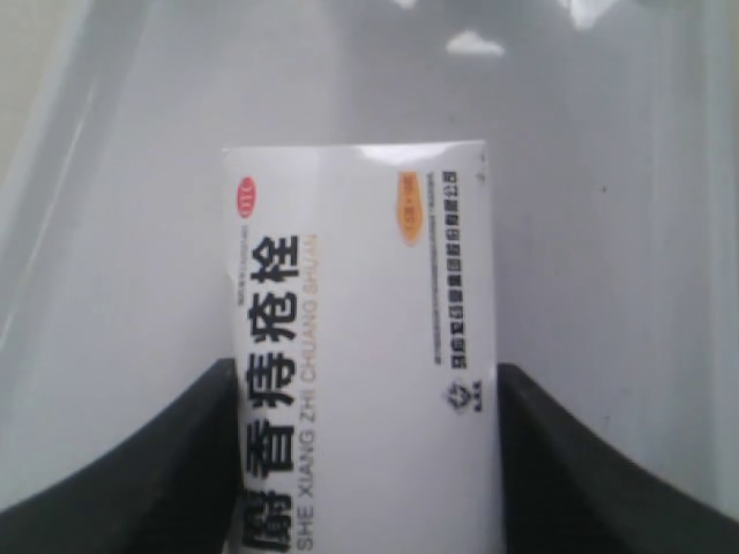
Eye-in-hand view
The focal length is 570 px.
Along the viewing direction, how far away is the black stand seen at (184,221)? I can't answer that: there isn't a black stand in the photo.
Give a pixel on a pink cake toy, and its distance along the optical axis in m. The camera can't see the pink cake toy from here.
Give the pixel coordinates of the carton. (364,347)
